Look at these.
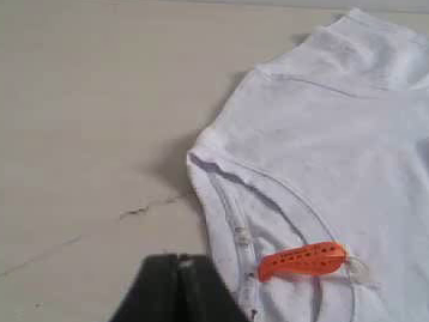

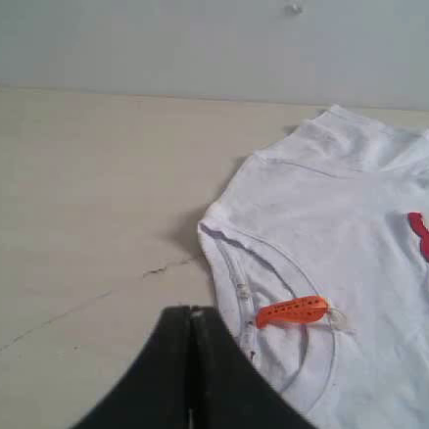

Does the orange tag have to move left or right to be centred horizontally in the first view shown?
left
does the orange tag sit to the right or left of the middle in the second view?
right
